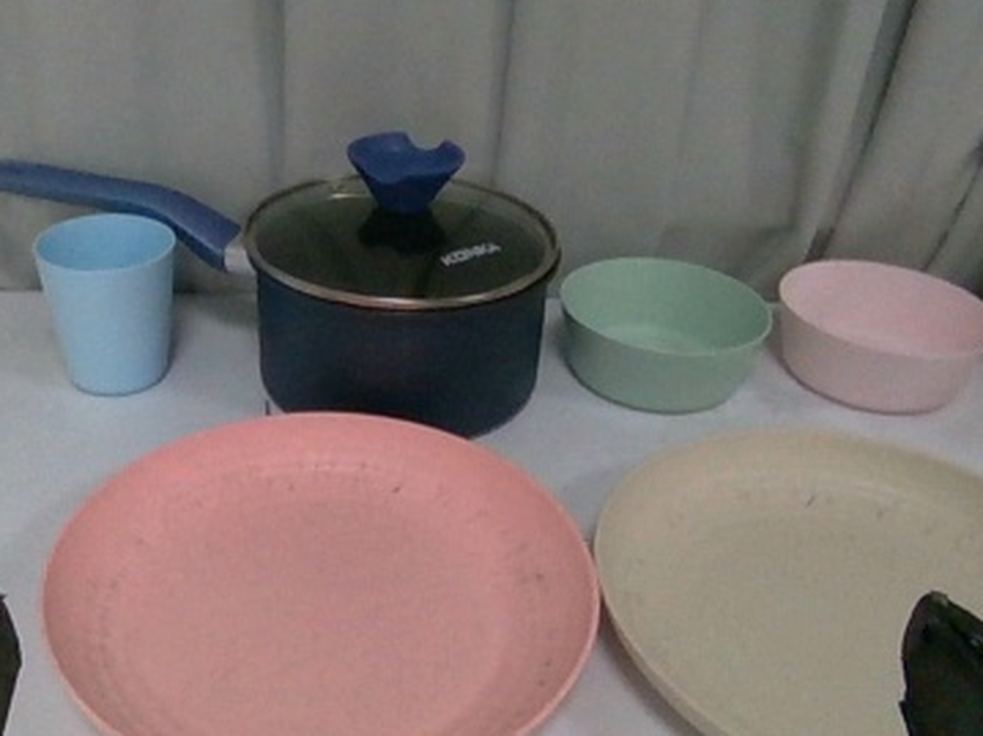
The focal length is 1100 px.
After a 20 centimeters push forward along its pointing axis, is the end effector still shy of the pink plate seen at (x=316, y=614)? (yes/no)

yes

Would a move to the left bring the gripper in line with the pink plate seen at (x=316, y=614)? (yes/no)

yes

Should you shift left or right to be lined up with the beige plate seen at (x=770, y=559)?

right

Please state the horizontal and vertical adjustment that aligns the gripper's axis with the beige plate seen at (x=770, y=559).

right: 190 millimeters, down: 253 millimeters

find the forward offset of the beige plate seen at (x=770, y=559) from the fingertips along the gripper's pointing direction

309 millimeters

